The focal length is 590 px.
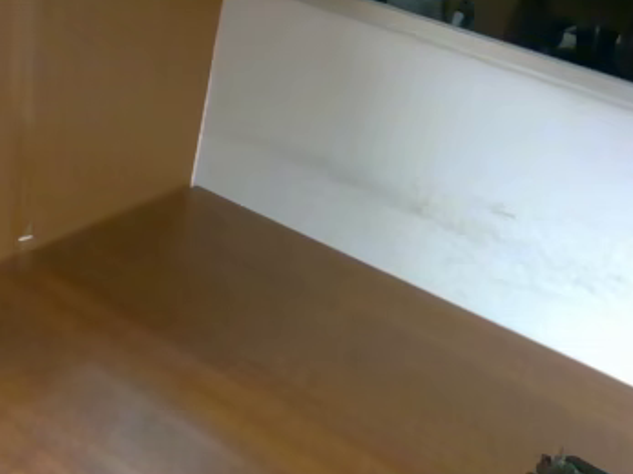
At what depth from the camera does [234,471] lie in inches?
21.06

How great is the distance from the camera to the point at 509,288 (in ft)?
3.074

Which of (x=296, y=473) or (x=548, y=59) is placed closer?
(x=296, y=473)

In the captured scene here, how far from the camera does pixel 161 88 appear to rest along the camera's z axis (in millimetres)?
900

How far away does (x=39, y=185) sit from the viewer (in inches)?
28.61

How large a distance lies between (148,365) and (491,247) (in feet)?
1.818

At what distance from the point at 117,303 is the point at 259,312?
0.609 feet

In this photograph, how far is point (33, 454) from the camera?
48.0 cm

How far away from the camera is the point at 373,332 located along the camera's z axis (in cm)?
82.1

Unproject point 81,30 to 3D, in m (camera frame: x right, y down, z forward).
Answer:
(-0.284, -0.249, 0.707)

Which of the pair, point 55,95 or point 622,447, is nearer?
point 55,95

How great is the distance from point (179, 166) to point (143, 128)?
145mm

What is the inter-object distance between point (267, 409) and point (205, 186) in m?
0.567

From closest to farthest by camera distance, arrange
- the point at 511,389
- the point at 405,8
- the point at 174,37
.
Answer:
the point at 511,389, the point at 174,37, the point at 405,8

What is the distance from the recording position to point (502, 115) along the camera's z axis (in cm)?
86.7

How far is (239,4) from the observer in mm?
962

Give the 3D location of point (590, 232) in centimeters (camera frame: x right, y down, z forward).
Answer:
(38.5, -0.5, 86.9)

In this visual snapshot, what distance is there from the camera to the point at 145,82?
86.0cm

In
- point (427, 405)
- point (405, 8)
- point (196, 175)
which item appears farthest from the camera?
point (196, 175)

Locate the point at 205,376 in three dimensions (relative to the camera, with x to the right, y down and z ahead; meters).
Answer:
(-0.123, 0.154, 0.638)

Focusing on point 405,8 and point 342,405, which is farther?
point 405,8

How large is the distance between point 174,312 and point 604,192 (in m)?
0.604

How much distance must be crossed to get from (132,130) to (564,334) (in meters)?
0.722
